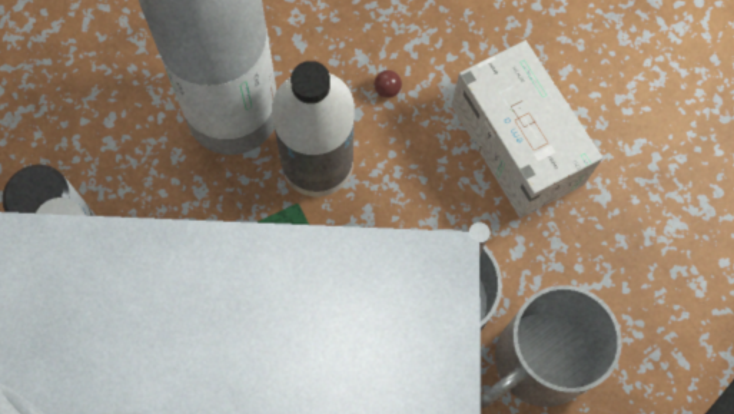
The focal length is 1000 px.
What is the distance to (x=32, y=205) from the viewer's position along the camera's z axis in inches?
30.16

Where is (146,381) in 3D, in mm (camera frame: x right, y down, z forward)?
(-84, 66, 378)

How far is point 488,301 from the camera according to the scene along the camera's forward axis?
87.0 cm

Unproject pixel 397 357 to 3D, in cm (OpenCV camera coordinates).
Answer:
(1.1, 5.7, 38.3)

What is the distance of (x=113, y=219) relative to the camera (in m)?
0.397

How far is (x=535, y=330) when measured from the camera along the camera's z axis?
877 millimetres

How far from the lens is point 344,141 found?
81.2 cm

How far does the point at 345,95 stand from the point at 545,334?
27.4 centimetres

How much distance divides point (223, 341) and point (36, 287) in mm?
78

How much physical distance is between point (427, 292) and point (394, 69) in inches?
23.06

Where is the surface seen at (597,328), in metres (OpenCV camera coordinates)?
(0.186, 0.098, 0.826)

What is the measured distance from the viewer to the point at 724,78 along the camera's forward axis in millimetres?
956

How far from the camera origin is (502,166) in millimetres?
885

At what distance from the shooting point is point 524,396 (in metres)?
0.841

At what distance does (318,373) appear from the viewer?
380mm
